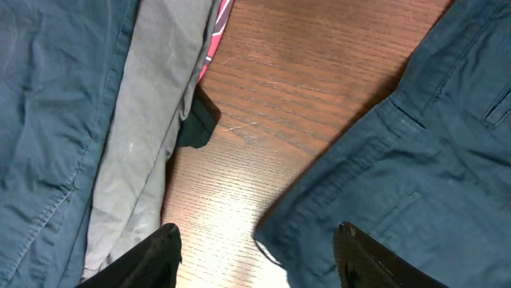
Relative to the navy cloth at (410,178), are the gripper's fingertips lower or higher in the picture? Lower
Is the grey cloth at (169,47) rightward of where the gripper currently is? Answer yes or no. No
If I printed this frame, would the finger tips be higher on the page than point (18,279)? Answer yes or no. Yes
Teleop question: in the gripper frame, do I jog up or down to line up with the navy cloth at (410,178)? Down
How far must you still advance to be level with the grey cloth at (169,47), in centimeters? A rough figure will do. 19 cm
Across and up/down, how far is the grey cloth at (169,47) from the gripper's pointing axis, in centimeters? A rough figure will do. Left 8 cm, then up 5 cm
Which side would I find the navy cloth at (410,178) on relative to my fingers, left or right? Right
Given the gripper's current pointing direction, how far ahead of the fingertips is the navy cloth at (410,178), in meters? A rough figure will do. 0.16 m
